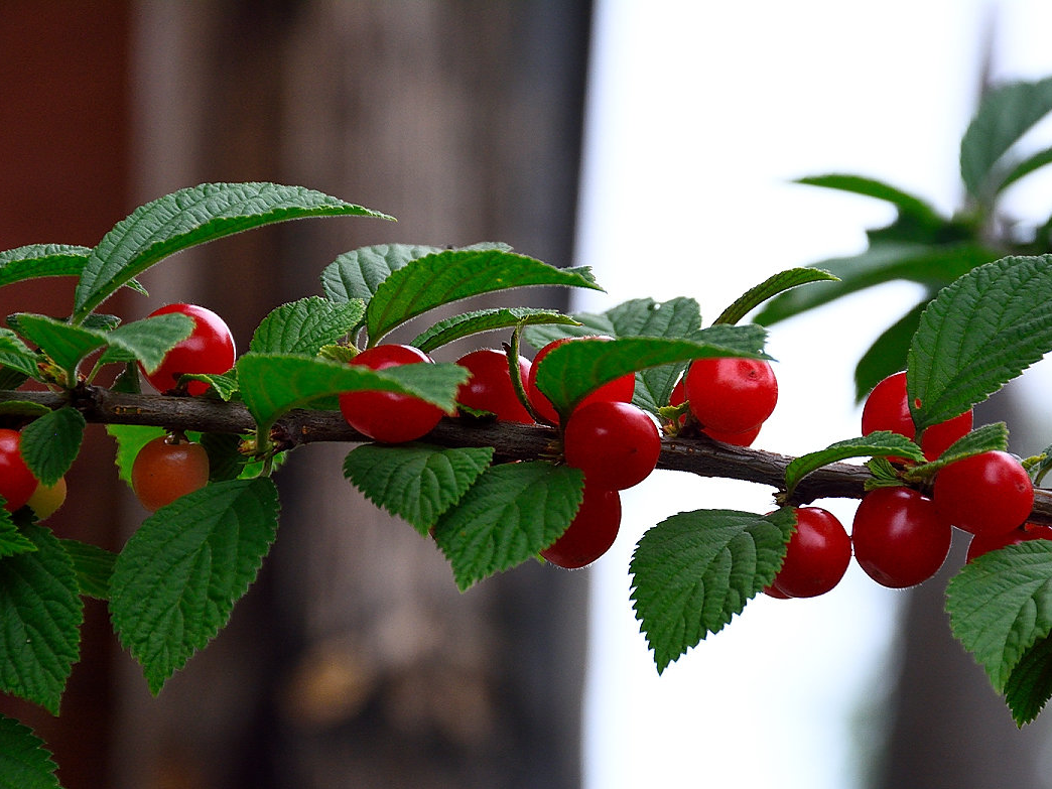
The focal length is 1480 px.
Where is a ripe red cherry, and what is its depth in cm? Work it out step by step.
Location: (902, 420)
Edges: (865, 400), (957, 438)
Size in pixels = sqrt((957 - 865)**2 + (438 - 400)**2) = 100 px
True size ~ 1.2 cm
Distance from the camera = focal length * true size / size in pixels = 1480 * 1.2 / 100 = 17.8 cm
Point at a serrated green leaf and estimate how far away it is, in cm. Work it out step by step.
Location: (194, 229)
Edges: (79, 279), (383, 214)
Size in pixels = sqrt((383 - 79)**2 + (279 - 214)**2) = 311 px
True size ~ 3.4 cm
Distance from the camera = focal length * true size / size in pixels = 1480 * 3.4 / 311 = 16.2 cm
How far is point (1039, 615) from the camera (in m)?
0.150
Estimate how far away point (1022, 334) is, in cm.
16.6
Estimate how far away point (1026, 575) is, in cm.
15.7
